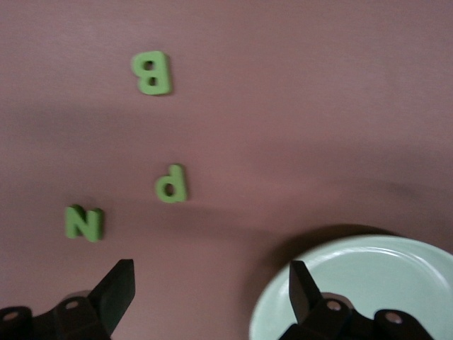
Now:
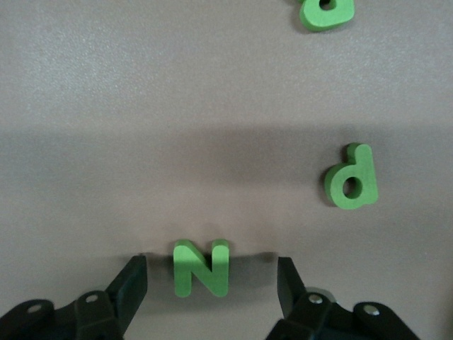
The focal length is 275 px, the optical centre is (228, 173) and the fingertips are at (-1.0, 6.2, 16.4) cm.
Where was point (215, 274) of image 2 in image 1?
[90, 228]
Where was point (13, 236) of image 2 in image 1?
out of view
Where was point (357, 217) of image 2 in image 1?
[172, 207]
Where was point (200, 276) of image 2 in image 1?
[81, 228]
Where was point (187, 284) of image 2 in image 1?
[74, 231]
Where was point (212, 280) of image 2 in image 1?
[88, 231]
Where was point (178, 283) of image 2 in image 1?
[68, 230]
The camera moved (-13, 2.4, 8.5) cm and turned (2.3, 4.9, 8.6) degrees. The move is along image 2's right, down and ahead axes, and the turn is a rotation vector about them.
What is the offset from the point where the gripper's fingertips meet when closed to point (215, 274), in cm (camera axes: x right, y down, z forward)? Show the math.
In image 1: (90, 228)
Lens distortion: small
Without the rotation = (90, 228) rotated by (-2.3, -4.9, -8.6) degrees = (69, 266)
Shift in x = 69 - 215 = -146 px
Pixels from centre = 69 - 228 = -159 px
Depth = (focal length * move right - pixels from centre * move ahead) / shift = (275 * (-13) - (-159) * 8.5) / (-146) = (-3575 - (-1351.5)) / (-146) = -2223.5 / (-146) = 15.2 cm
Right of the camera = (x - centre x) * depth / focal length = (215 - 228) * 15.2 / 275 = -0.7 cm
Down from the camera = (y - centre y) * depth / focal length = (274 - 173) * 15.2 / 275 = 5.6 cm
From the fingertips = (right, down, depth) - fingertips = (-0.7, 5.6, 15.2) - (-1.0, 6.2, 16.4) = (0.3, -0.6, -1.2) cm
Between the fingers? yes
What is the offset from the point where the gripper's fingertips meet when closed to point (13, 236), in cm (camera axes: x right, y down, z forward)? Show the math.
In image 1: out of view, so can't triangulate
Depth ~ 14.7 cm
Right of the camera = (x - centre x) * depth / focal length = (13 - 228) * 14.7 / 275 = -11.5 cm
Down from the camera = (y - centre y) * depth / focal length = (236 - 173) * 14.7 / 275 = 3.4 cm
From the fingertips = (right, down, depth) - fingertips = (-11.5, 3.4, 14.7) - (-1.0, 6.2, 16.4) = (-10.5, -2.8, -1.7) cm
Between the fingers? no
